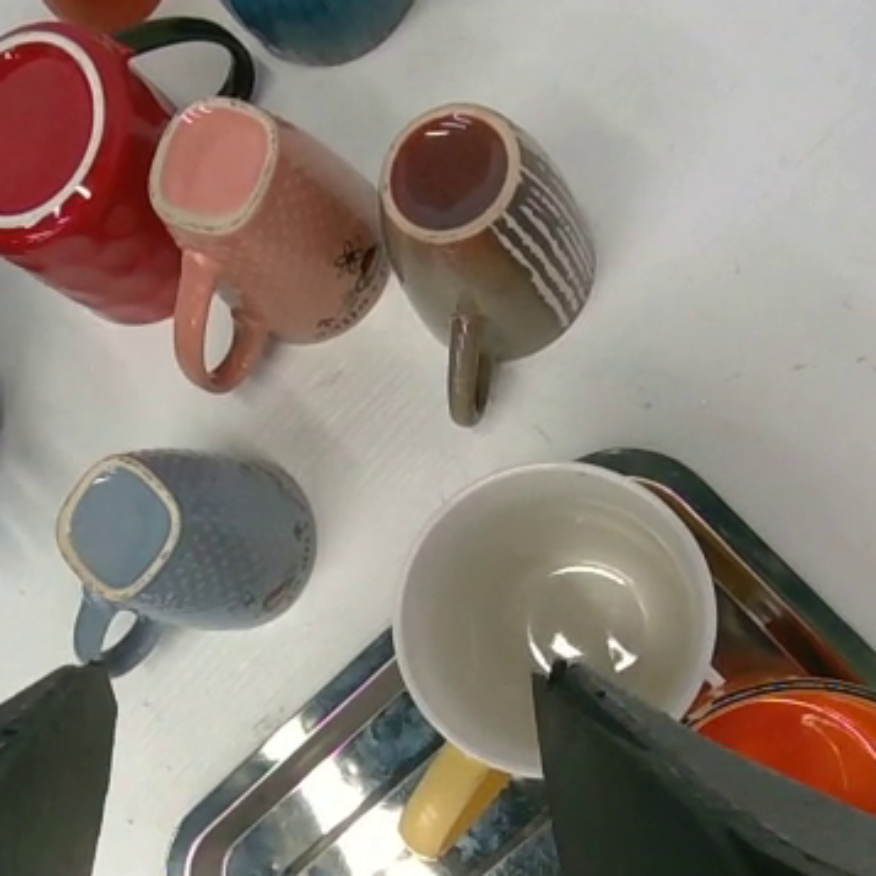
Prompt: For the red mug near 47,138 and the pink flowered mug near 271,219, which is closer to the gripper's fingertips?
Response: the pink flowered mug

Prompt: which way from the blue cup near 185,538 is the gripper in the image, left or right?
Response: right

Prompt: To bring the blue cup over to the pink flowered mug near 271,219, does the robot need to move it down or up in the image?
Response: up

